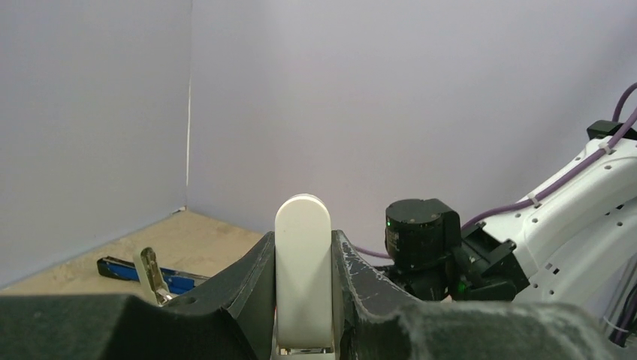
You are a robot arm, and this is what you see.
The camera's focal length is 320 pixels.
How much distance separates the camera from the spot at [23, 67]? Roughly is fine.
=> 50 cm
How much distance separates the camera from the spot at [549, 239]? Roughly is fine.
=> 35 cm
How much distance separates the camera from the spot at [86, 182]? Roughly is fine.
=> 63 cm
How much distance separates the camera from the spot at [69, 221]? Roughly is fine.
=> 62 cm
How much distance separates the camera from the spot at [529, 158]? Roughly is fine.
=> 62 cm
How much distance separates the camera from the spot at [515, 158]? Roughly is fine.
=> 63 cm
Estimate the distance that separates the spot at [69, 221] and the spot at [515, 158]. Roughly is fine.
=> 88 cm
